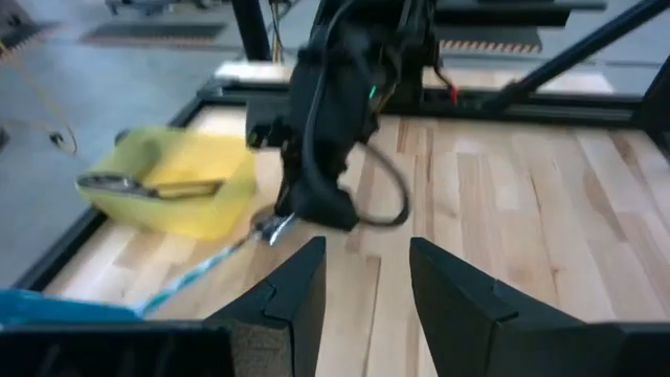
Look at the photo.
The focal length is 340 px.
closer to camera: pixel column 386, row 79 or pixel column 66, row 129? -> Out of pixel column 386, row 79 and pixel column 66, row 129, closest to the camera is pixel column 386, row 79.
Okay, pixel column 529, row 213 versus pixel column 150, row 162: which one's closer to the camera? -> Looking at pixel column 529, row 213 and pixel column 150, row 162, what sits nearer the lens is pixel column 529, row 213.
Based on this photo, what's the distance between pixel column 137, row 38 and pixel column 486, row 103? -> Between pixel column 137, row 38 and pixel column 486, row 103, the distance is 380.3 centimetres.
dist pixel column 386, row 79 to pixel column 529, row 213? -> Measured in 3D, the distance from pixel column 386, row 79 to pixel column 529, row 213 is 25.6 centimetres.
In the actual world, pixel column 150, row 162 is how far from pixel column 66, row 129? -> In the real scene, pixel column 150, row 162 and pixel column 66, row 129 are separated by 235.2 centimetres, point to point.
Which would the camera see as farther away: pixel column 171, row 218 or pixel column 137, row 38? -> As for pixel column 171, row 218 and pixel column 137, row 38, the farther away is pixel column 137, row 38.
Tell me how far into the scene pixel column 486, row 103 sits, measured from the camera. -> The scene depth at pixel column 486, row 103 is 52.8 centimetres.
